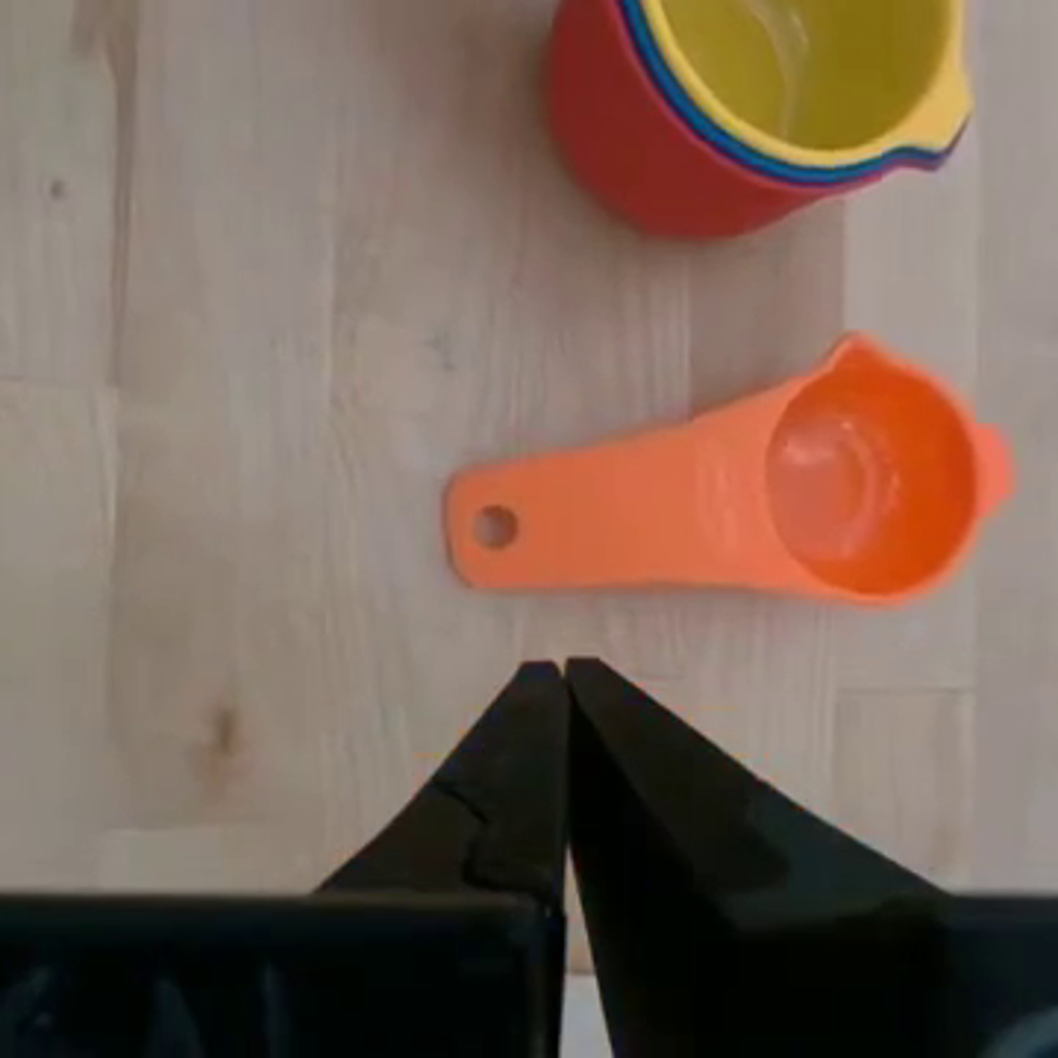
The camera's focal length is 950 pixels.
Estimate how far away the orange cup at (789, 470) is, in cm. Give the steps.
True size ~ 13.5 cm
Endpoints: (459, 470), (1009, 470)
Size in the image = 1009 - 459 = 550 px
Distance from the camera = focal length * true size / size in the image = 950 * 13.5 / 550 = 23.3 cm
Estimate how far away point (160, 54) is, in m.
0.213
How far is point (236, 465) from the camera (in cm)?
21.6
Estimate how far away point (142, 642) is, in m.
0.209
